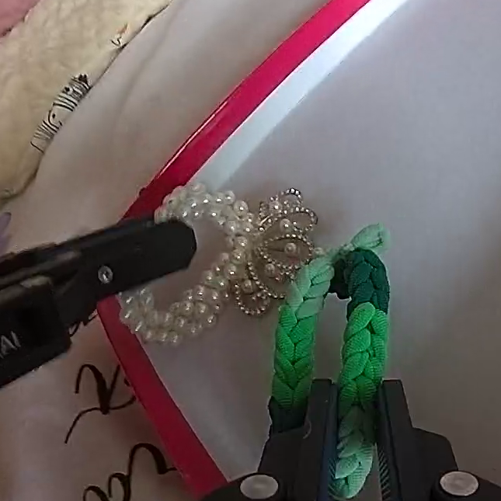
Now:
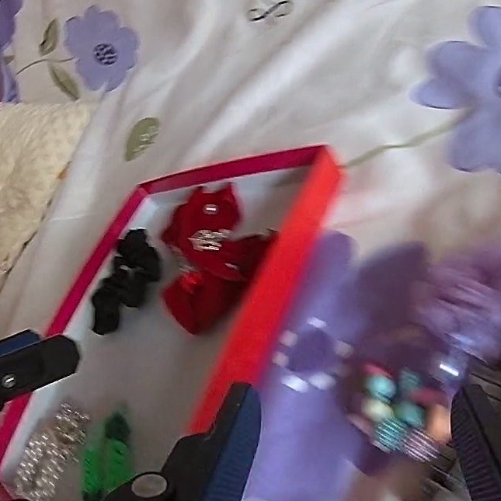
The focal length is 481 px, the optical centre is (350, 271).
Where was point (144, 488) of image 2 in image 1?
on the gripper
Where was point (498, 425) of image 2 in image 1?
on the gripper
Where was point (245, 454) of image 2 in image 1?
on the gripper
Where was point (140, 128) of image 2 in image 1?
out of view
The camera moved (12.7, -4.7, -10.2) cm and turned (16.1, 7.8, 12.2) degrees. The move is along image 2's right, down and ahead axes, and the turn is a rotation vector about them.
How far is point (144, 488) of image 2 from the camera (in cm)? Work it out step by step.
Match in image 1: it moves with the camera, so can't triangulate
Depth by eye ≈ 7.5 cm
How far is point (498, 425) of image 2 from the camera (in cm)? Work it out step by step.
Match in image 1: it moves with the camera, so can't triangulate
Depth by eye ≈ 9.6 cm
